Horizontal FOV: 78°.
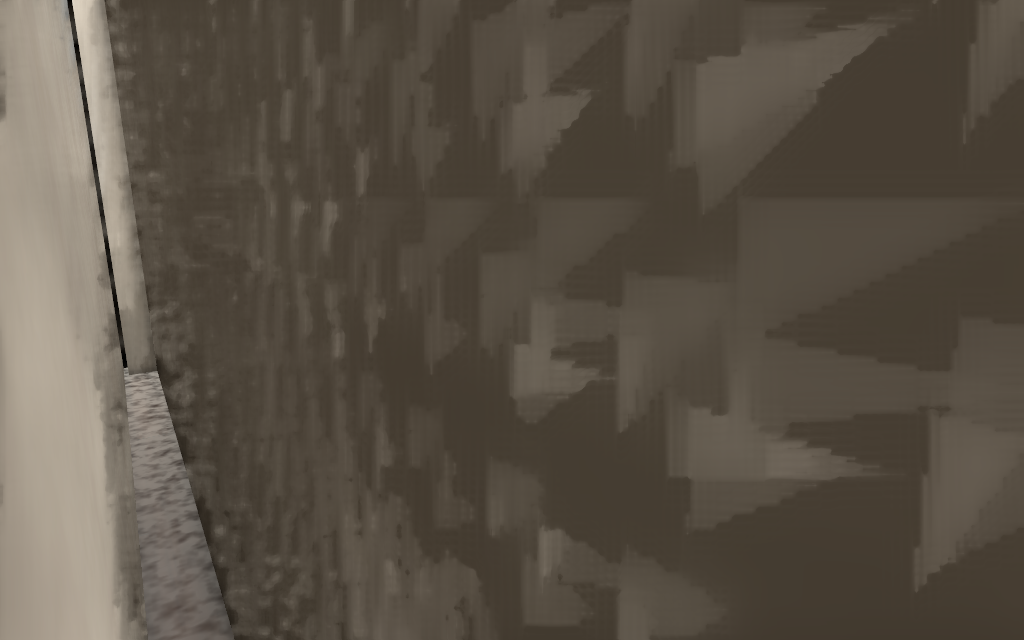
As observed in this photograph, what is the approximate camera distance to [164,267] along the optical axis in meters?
1.581

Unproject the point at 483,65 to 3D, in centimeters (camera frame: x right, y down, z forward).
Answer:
(-0.8, -7.4, 18.5)

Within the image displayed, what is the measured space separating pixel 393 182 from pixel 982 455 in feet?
0.701

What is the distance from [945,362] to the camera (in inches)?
3.54

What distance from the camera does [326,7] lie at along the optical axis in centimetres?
29.5

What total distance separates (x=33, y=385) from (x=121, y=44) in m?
2.149

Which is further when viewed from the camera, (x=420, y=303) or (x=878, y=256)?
(x=420, y=303)

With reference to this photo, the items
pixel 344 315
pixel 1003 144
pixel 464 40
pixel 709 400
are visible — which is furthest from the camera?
pixel 344 315

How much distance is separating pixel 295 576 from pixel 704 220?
1.803 feet

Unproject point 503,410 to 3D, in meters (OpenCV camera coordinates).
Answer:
(-0.003, 0.029, 0.201)

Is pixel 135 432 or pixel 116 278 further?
pixel 116 278

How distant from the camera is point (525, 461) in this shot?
0.193 meters

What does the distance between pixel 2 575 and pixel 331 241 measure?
0.195m

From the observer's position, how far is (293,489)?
1.689 feet

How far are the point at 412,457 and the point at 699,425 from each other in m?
0.170

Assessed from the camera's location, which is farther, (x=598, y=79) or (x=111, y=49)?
(x=111, y=49)

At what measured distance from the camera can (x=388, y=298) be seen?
0.902 ft

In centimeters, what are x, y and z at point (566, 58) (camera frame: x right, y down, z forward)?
(1.3, -6.3, 15.2)

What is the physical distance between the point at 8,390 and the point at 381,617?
0.209 m

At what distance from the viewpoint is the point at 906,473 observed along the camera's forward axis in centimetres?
9.6

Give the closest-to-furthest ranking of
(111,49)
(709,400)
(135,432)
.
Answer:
(709,400), (135,432), (111,49)

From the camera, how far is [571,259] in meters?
0.161

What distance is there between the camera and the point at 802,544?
0.114m
